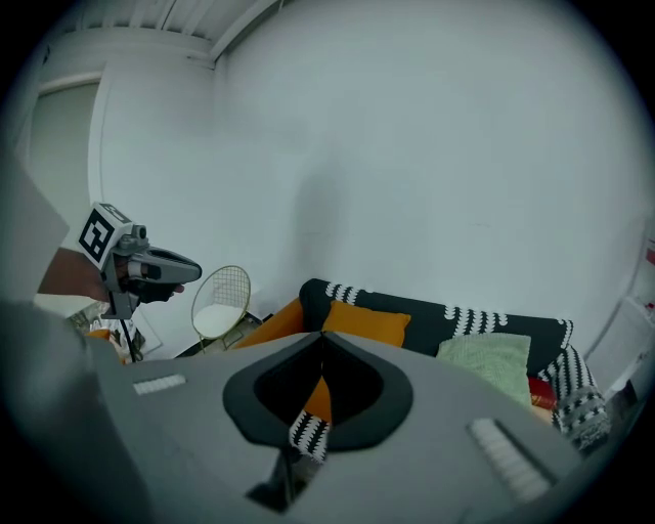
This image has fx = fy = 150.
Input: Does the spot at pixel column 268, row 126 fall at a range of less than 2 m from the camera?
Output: Yep.
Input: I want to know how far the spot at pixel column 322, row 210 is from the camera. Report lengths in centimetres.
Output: From the viewpoint of this photo, the spot at pixel column 322, row 210 is 77 cm away.
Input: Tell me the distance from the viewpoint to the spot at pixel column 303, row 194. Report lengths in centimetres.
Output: The spot at pixel column 303, row 194 has a depth from the camera of 80 cm.
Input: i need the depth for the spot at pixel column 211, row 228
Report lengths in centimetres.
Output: The estimated depth of the spot at pixel column 211, row 228 from the camera is 114 cm.
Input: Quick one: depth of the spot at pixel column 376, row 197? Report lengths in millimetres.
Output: The spot at pixel column 376, row 197 is at a depth of 618 mm.
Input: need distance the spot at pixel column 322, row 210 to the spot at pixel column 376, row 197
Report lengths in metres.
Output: Between the spot at pixel column 322, row 210 and the spot at pixel column 376, row 197, the distance is 0.28 m.
